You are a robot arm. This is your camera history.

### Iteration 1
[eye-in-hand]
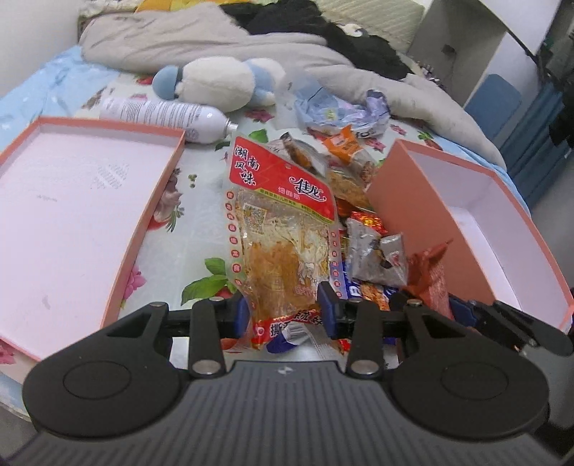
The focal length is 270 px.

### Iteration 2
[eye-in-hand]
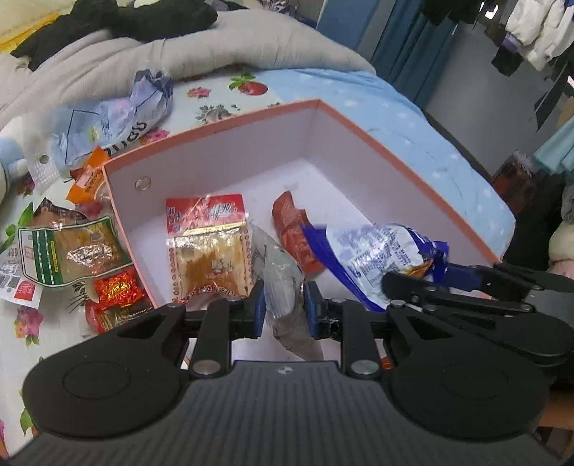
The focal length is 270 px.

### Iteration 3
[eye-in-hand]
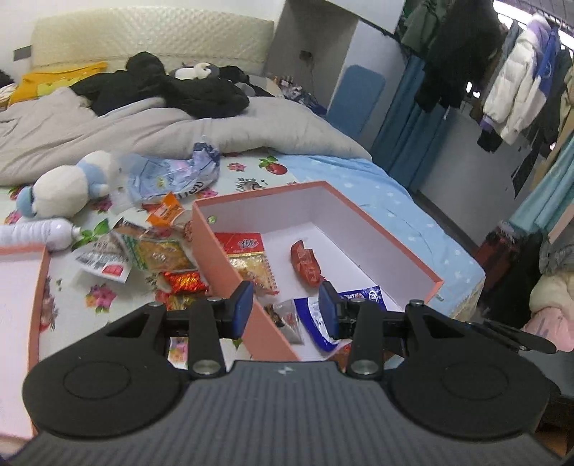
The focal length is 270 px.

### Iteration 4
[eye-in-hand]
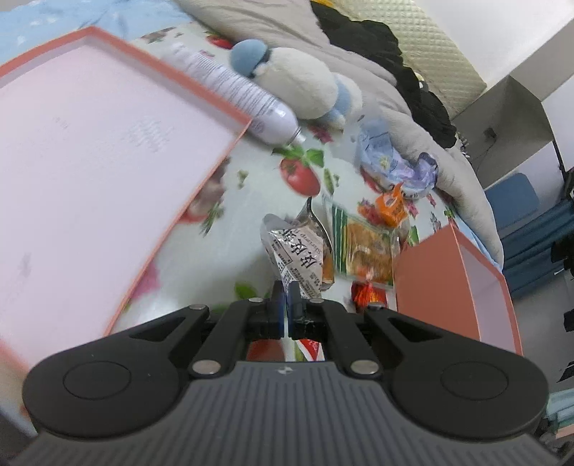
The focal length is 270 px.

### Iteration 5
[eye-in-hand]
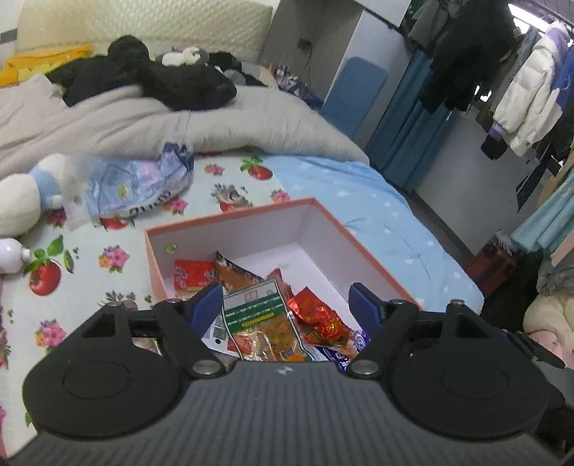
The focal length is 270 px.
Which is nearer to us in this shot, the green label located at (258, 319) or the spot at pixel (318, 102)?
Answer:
the green label located at (258, 319)
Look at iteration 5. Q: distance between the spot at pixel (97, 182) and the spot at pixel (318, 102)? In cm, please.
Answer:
about 171.4 cm
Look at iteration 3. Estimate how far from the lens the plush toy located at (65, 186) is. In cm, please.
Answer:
about 37.9 cm
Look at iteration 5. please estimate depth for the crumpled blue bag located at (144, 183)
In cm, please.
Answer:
about 49.8 cm
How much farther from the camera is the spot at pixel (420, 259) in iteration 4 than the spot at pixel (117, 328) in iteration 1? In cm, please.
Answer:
28.7 cm
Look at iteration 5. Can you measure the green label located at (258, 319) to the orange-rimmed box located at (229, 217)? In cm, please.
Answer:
about 15.6 cm
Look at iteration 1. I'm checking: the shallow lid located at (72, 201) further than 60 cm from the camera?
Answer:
no
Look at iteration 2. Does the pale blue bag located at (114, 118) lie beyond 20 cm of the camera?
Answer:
yes
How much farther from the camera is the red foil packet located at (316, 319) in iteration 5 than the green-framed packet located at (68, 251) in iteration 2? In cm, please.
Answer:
15.7 cm
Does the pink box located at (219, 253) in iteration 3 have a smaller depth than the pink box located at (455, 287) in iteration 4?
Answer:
no
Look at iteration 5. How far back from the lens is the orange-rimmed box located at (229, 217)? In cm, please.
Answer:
about 40.0 cm
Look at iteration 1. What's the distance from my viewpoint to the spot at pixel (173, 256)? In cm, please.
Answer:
about 26.9 cm
